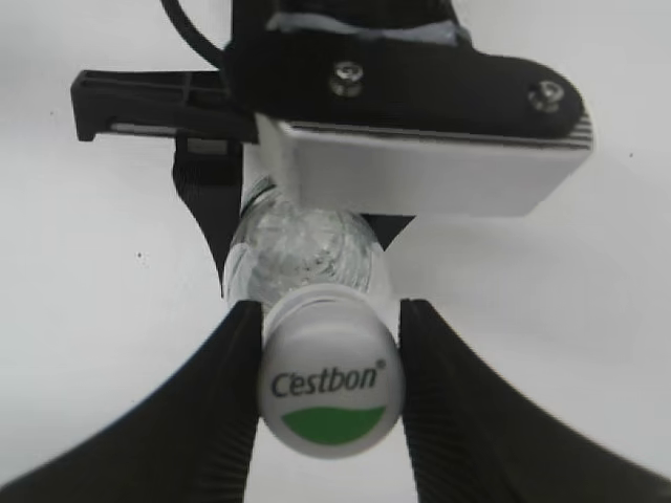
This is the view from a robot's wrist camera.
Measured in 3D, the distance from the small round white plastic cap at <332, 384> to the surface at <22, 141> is 22 cm.
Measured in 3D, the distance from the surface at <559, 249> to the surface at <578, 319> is 5 cm.
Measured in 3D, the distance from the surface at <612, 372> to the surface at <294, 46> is 33 cm.
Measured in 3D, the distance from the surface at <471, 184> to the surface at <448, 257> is 19 cm.
